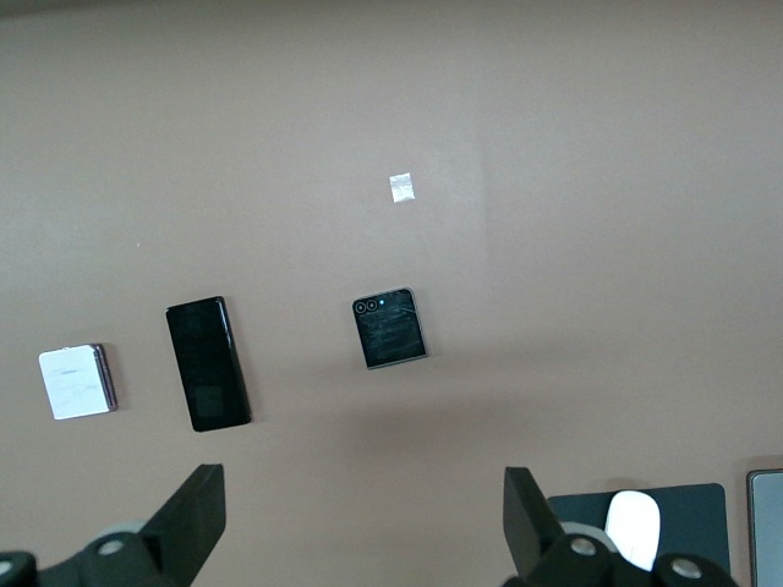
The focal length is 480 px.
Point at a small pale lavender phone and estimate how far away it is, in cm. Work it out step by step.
Pixel: (78, 380)
Edge pixels: (69, 347), (86, 416)
Span in pixels = sqrt((86 - 69)**2 + (416 - 347)**2) = 71 px
Actual span ~ 8.9 cm
Depth = focal length * actual span / span in pixels = 480 * 8.9 / 71 = 60.2 cm
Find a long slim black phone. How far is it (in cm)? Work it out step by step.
Pixel: (206, 363)
Edge pixels: (194, 302), (224, 427)
Span in pixels = sqrt((224 - 194)**2 + (427 - 302)**2) = 129 px
Actual span ~ 15.7 cm
Depth = focal length * actual span / span in pixels = 480 * 15.7 / 129 = 58.4 cm
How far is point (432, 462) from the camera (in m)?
0.574
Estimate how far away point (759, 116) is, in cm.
50.9
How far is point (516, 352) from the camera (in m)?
0.553
